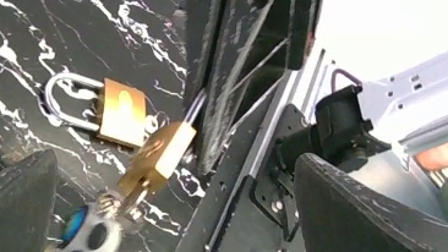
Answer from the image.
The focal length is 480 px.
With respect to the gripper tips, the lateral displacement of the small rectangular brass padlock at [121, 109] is six centimetres left.
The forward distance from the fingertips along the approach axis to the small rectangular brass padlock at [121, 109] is twenty-three centimetres.
